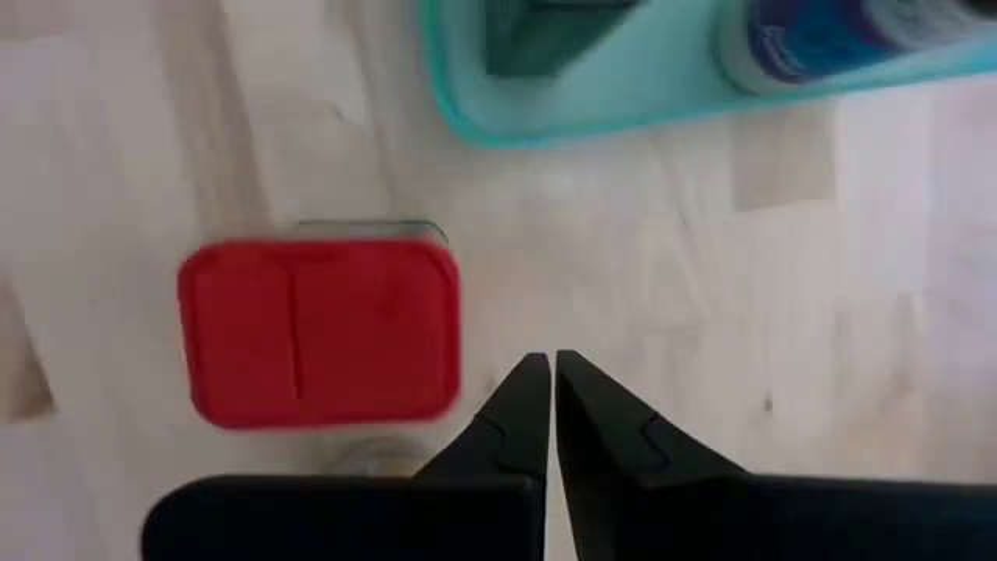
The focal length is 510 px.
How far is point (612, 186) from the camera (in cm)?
20.5
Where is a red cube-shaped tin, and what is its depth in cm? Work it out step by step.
Position in the image: (320, 310)
Edges: (184, 333), (458, 317)
Span in the image = sqrt((458 - 184)^2 + (333 - 317)^2) = 274 px
Real span: about 6.2 cm
Depth = focal length * real span / span in the image = 510 * 6.2 / 274 = 11.5 cm
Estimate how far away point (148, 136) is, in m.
0.18
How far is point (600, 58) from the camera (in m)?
0.19
